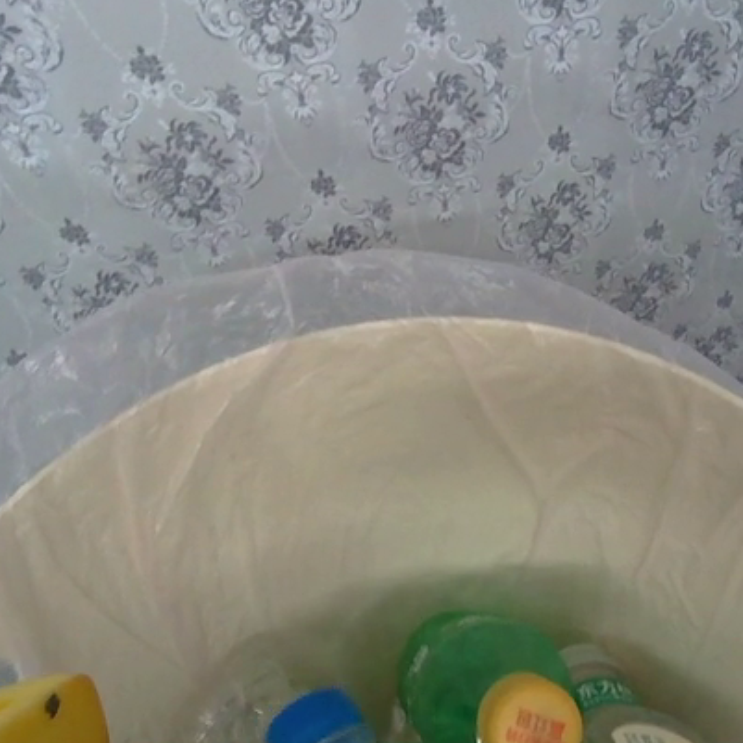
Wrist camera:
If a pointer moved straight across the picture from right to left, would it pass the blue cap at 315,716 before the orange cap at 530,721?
no
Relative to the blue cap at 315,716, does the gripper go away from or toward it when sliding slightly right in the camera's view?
away from
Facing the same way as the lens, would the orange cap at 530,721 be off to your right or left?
right
